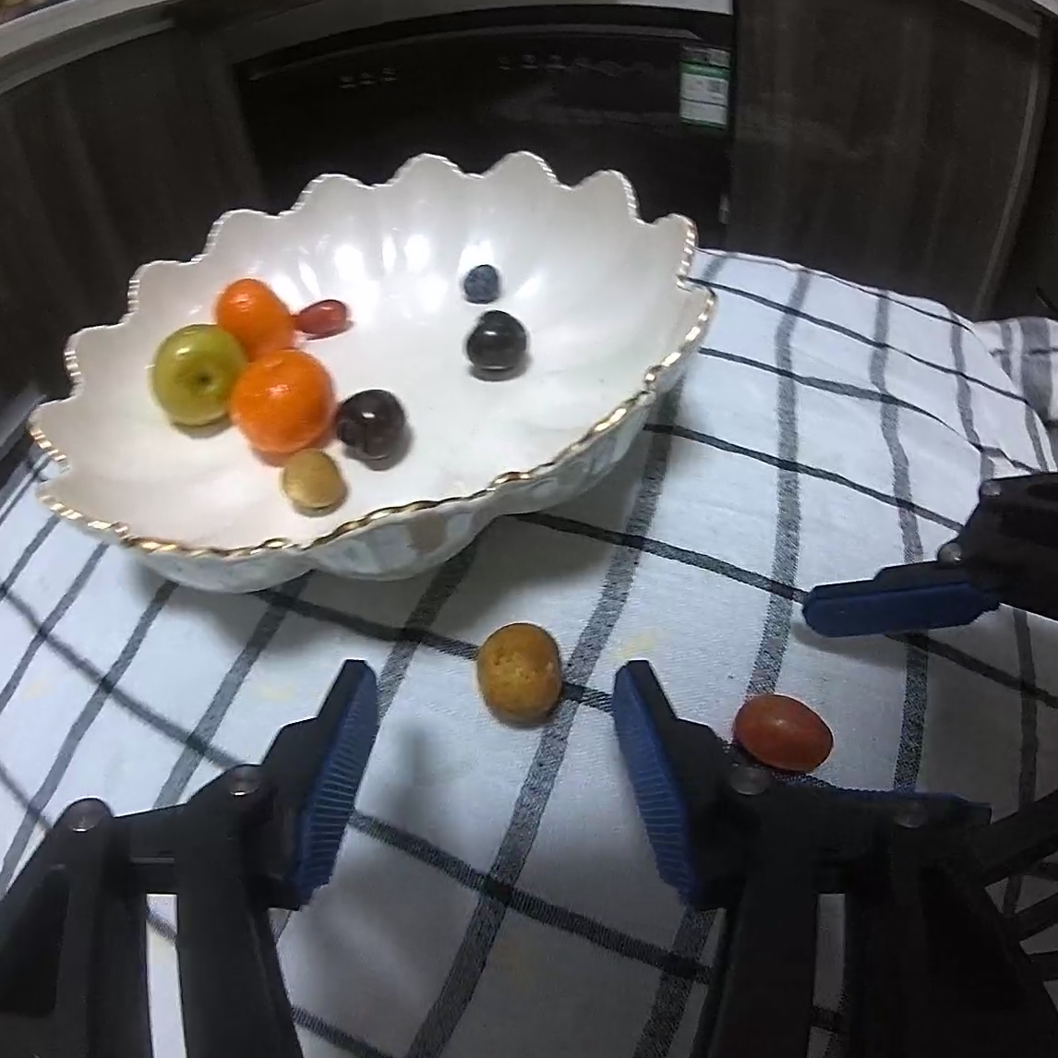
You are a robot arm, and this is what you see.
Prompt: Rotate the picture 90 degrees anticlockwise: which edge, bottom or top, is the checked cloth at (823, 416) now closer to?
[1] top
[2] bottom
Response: 1

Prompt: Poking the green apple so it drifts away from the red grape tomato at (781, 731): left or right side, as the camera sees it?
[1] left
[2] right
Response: 2

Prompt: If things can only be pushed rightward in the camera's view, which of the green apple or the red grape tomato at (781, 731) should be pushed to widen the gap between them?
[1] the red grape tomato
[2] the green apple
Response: 1

